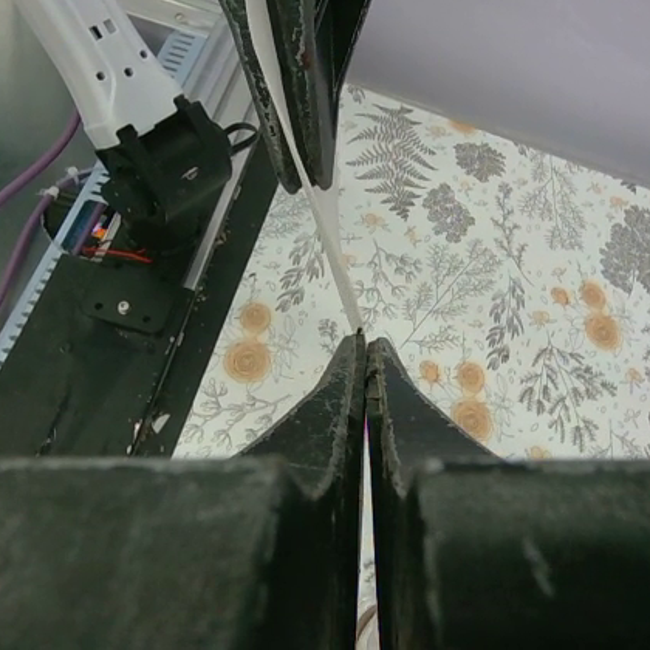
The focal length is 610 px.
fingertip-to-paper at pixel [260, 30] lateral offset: left by 22 mm
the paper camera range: 135 mm
